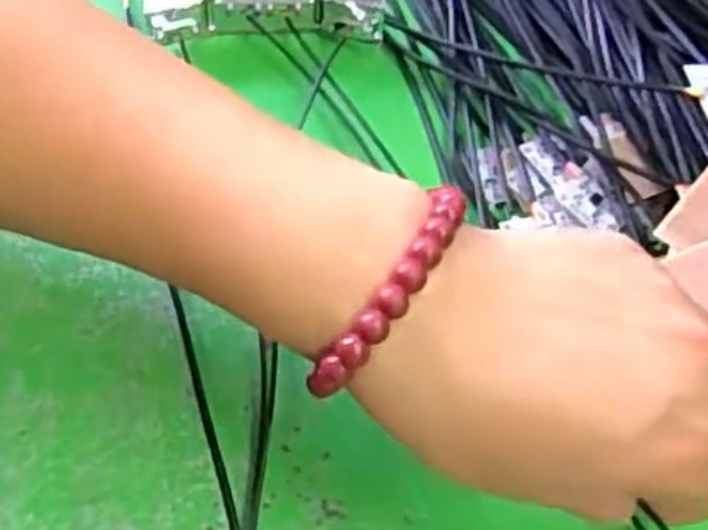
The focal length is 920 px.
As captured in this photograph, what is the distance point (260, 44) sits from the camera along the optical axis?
0.377 meters

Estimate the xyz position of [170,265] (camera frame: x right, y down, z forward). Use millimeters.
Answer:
(-50, 0, 244)

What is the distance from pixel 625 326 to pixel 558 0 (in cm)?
18.3

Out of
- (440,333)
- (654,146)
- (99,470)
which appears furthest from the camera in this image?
(654,146)

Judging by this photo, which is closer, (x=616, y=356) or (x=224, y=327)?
(x=616, y=356)

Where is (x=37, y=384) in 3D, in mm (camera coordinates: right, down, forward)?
(-109, 41, 307)

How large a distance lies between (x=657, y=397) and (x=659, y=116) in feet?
0.458

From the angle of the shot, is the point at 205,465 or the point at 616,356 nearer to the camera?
the point at 616,356

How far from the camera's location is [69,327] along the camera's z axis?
316mm

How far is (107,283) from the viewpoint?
0.323 metres

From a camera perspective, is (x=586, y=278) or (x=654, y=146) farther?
(x=654, y=146)

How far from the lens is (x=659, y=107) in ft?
1.110

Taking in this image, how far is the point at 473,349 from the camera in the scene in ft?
0.754

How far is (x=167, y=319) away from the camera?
1.043ft

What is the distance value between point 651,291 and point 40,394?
19.3cm

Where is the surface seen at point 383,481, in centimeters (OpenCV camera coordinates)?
(0.7, 6.7, 30.3)

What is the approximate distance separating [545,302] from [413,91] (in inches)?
6.11

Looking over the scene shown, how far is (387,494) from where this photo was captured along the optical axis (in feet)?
0.989

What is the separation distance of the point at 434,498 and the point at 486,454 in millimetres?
67

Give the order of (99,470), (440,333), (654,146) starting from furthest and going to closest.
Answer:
(654,146) → (99,470) → (440,333)

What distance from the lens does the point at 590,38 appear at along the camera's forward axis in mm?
369

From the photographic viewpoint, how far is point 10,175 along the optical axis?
0.246m
